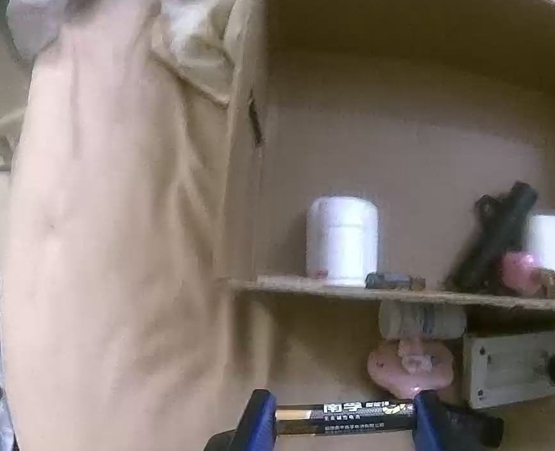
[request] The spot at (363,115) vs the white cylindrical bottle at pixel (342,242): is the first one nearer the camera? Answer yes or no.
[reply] no
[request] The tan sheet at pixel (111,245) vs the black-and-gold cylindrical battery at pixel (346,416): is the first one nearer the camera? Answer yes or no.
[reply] no
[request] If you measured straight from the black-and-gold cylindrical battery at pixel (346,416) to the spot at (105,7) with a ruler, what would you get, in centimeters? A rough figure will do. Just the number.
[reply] 48
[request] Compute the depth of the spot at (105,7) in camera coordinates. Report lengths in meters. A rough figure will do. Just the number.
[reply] 0.38
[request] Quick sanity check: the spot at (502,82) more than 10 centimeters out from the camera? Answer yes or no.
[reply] yes
